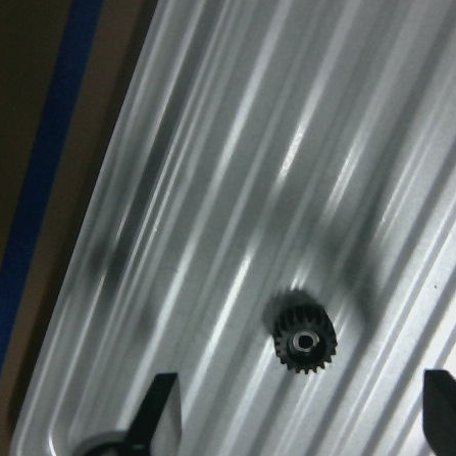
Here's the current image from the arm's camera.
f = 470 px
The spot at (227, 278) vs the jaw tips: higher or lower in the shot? Higher
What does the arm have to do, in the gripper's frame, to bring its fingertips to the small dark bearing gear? Right by 0.2 centimetres, up by 1.9 centimetres and forward by 0.3 centimetres
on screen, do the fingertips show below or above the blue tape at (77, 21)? Below
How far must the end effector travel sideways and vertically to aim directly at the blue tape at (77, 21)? Left by 7.3 centimetres and up by 12.2 centimetres
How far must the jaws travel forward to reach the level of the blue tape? 0.5 centimetres
